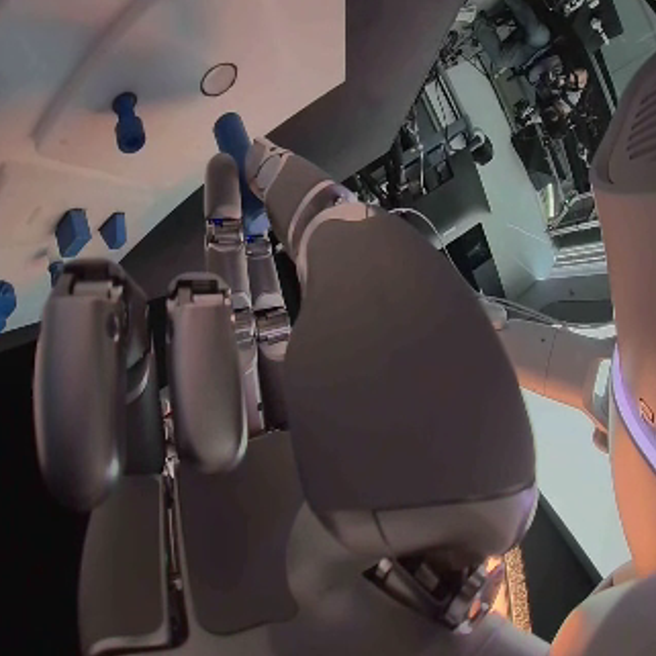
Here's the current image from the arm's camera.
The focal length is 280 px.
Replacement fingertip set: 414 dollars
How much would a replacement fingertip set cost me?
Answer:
414 dollars
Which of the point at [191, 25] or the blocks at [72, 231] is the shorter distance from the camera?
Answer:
the point at [191, 25]
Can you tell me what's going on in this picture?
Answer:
A grey robotic hand reaches over a pale surface with several small blue objects on it, with a cluttered room in the background.
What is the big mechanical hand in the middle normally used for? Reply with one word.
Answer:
Grasping
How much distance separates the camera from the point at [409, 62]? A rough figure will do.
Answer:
roughly 23 centimeters
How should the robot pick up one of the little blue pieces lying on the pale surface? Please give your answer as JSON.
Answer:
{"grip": "pinch between thumb and fingertip", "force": "gentle", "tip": "lift straight off the surface without knocking the other pieces"}
